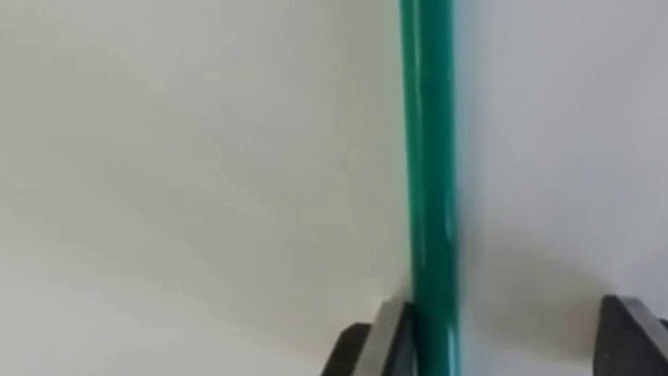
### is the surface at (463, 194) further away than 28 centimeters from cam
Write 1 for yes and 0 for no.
0

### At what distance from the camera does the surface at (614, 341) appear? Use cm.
14.9 centimeters

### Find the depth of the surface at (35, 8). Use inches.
5.3 inches

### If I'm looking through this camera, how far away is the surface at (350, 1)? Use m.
0.137 meters

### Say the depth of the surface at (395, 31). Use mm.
139 millimeters

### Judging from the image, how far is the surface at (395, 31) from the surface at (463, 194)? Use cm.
3.4 centimeters

